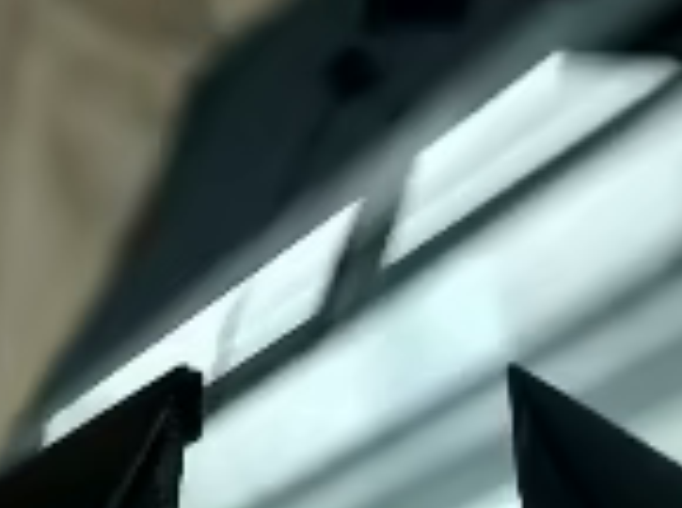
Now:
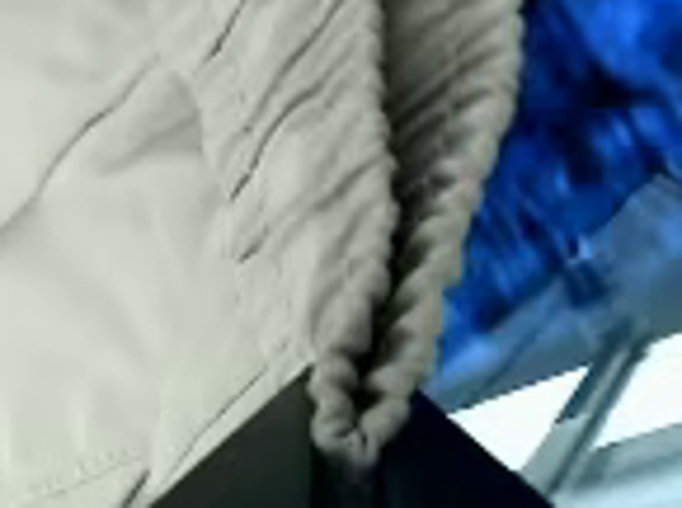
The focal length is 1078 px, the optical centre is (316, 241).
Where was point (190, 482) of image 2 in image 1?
on the gripper
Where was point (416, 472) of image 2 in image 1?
on the gripper
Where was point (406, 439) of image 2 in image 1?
on the gripper
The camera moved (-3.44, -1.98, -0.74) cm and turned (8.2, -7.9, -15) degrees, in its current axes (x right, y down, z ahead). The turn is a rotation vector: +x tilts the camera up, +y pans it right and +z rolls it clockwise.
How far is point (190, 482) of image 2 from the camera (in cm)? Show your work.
Match in image 1: it moves with the camera, so can't triangulate
Depth ≈ 12.3 cm
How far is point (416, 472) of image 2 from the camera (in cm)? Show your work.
Match in image 1: it moves with the camera, so can't triangulate
Depth ≈ 12.2 cm
